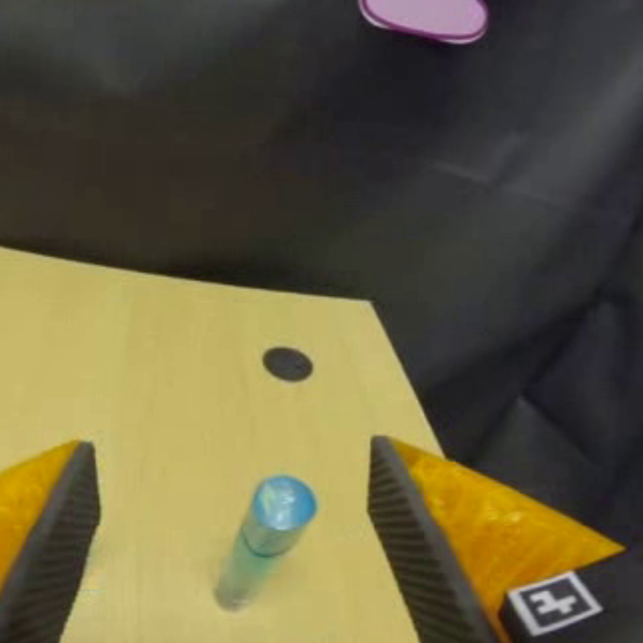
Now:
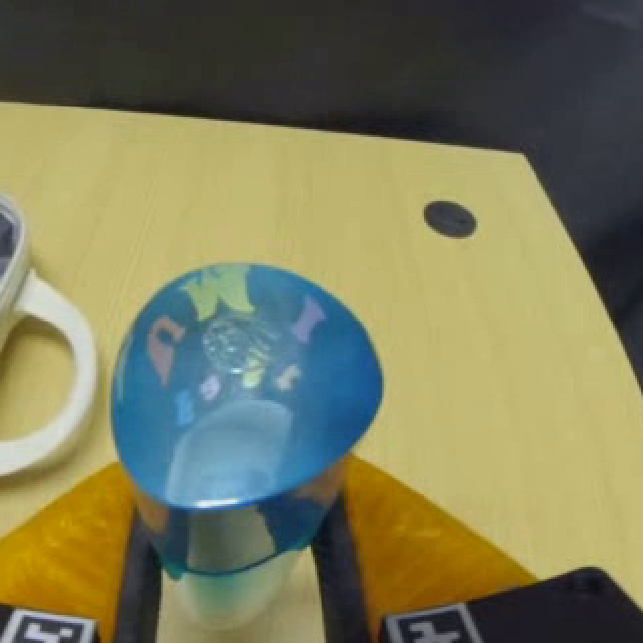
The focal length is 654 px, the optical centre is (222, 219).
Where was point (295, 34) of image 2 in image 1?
[157, 187]
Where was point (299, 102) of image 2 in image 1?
[158, 249]
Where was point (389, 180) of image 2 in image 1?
[233, 325]
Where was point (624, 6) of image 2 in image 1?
[474, 162]
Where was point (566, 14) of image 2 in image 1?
[416, 171]
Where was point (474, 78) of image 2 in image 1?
[324, 231]
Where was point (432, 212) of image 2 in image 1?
[272, 357]
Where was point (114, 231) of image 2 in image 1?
out of view
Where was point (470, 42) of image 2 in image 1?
[322, 198]
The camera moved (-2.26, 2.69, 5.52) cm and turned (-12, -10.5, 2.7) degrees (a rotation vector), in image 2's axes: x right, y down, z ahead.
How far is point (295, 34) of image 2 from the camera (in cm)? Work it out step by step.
In image 1: (157, 187)
Lens distortion: too large to triangulate
Depth ≈ 68.8 cm
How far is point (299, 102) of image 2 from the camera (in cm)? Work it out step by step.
In image 1: (158, 249)
Lens distortion: too large to triangulate
Depth ≈ 74.7 cm
